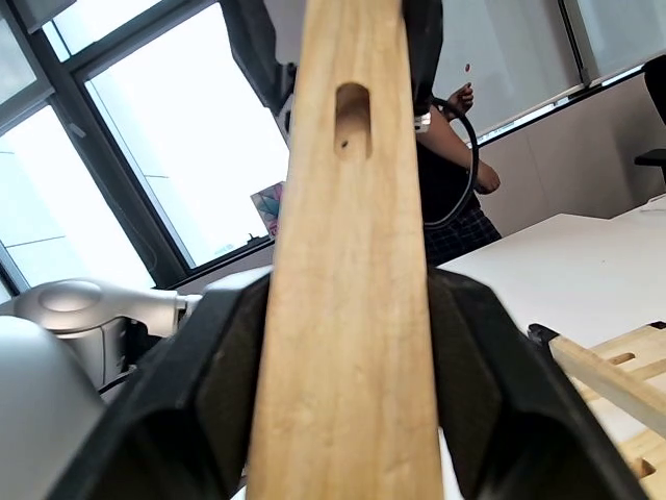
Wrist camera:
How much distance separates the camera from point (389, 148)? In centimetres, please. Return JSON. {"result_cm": 9.2}
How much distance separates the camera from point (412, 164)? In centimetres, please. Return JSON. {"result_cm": 9.1}
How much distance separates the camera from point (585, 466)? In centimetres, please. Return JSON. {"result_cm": 4.6}
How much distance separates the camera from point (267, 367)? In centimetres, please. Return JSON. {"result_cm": 7.0}
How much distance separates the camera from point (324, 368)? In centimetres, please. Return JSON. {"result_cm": 6.9}
